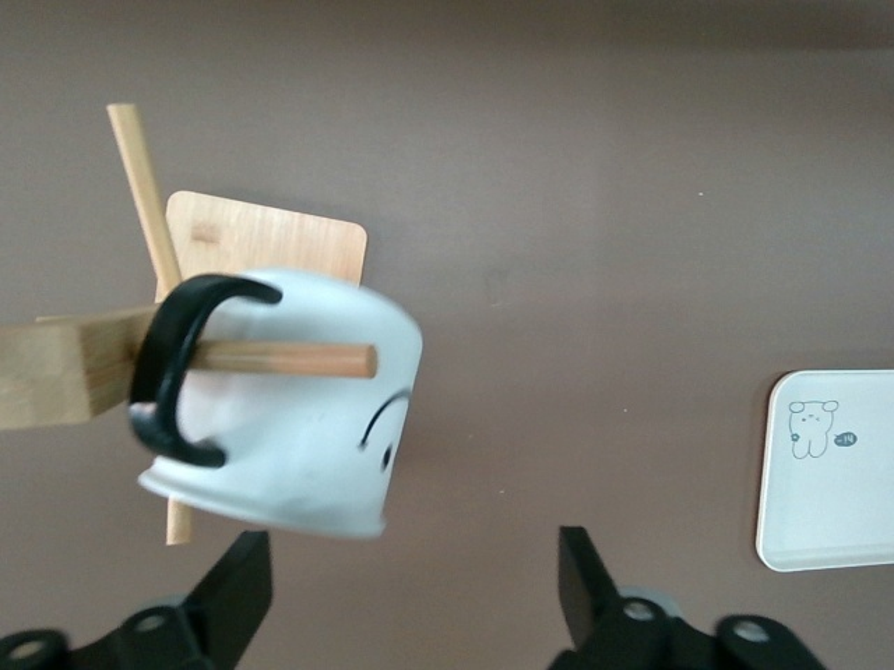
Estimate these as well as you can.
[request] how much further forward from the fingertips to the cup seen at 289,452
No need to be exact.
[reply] Around 0.02 m
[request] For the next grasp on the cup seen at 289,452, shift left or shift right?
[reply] Left
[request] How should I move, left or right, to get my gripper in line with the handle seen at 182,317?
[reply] Left
